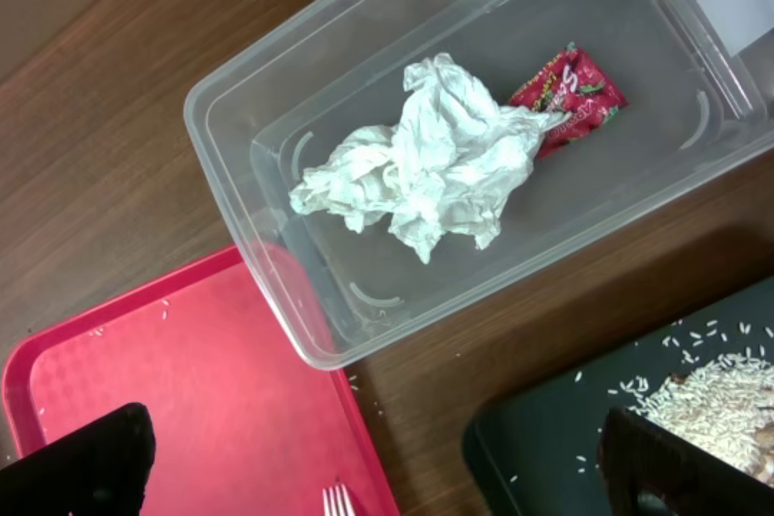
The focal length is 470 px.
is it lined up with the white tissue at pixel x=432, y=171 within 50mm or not Yes
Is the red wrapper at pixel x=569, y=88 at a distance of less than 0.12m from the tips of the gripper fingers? No
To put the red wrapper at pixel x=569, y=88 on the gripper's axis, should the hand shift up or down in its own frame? Go up.
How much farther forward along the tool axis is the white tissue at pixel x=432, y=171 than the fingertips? Close to 0.23m.
